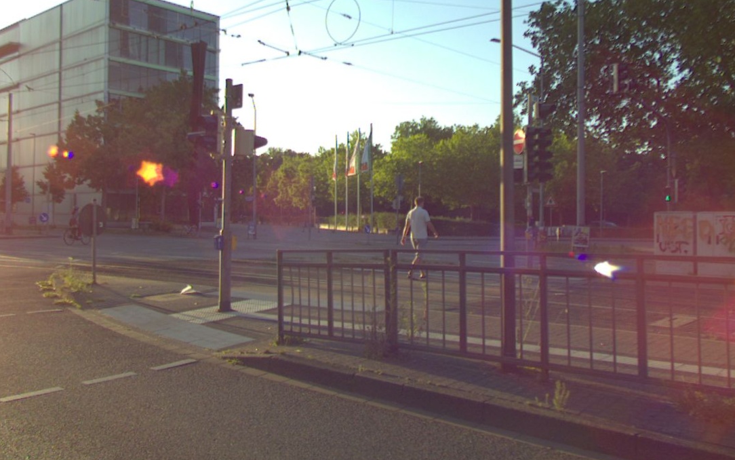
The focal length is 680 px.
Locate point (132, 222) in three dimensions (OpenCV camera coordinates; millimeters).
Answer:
(-26739, -864, 75049)

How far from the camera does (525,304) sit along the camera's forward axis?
10.2 m

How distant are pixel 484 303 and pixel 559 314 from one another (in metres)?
1.40

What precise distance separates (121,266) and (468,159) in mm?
65673

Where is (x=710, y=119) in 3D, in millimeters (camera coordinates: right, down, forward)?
(14225, -4528, 29342)

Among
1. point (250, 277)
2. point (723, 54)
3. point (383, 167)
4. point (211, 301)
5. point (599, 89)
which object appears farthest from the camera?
point (383, 167)

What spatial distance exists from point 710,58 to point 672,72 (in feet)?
20.8

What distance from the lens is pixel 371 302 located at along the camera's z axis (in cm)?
996

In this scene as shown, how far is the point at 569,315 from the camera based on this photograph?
9084mm

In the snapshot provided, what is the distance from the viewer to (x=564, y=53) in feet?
112

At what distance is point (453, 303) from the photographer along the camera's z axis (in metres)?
10.3

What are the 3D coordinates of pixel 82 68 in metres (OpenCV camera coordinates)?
(-32.70, -17.97, 74.44)

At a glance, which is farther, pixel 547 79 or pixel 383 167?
pixel 383 167

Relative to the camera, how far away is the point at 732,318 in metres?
9.11

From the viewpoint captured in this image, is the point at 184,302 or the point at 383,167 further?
the point at 383,167

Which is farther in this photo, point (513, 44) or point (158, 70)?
point (158, 70)

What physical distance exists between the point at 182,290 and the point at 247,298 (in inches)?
69.6

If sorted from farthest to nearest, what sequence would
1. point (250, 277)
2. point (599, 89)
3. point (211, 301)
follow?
point (599, 89), point (250, 277), point (211, 301)

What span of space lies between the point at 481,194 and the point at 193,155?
124ft

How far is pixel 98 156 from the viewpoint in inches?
2331

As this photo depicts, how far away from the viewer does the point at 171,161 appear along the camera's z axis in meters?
56.1

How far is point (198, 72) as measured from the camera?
6479 cm

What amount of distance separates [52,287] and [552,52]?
3143cm
